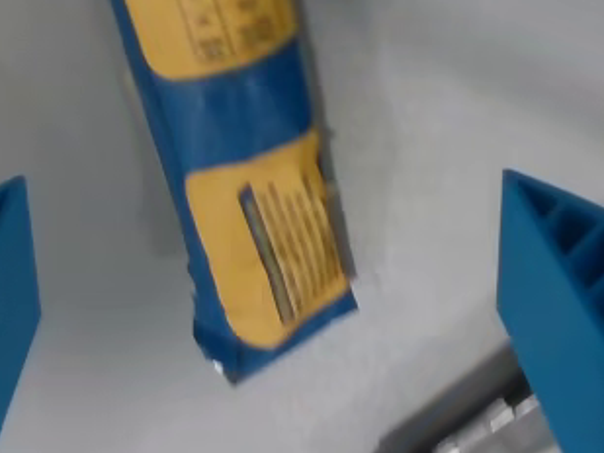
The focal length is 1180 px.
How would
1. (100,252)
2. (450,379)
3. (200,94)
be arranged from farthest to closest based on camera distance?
(450,379), (100,252), (200,94)

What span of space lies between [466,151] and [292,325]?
6.0 centimetres

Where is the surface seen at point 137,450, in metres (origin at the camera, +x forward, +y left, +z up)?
(0.329, 0.046, -0.062)

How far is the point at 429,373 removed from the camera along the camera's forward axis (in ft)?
1.047

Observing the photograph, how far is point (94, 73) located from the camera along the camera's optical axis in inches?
10.90

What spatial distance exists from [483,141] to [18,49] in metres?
0.113

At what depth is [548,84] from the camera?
0.923 feet

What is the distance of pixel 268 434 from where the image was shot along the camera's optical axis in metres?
0.327

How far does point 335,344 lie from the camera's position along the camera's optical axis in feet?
1.030

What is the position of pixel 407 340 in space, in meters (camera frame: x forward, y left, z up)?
(0.314, -0.028, -0.030)

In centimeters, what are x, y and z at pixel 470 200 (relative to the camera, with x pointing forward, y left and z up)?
(29.5, -4.2, 0.7)

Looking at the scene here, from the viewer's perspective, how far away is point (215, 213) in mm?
263

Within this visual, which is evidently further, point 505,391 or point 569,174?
point 505,391

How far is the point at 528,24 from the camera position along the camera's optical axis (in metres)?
0.274

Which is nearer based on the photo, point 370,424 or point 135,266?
point 135,266

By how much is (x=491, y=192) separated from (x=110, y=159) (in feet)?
0.310

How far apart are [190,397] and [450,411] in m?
0.071

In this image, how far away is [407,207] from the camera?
0.970 feet

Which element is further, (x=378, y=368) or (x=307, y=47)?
(x=378, y=368)

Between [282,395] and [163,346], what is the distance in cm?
3.5

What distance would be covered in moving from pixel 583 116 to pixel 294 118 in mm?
75

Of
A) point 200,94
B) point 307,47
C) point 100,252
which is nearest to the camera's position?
point 200,94

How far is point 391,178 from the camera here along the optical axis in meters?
0.292
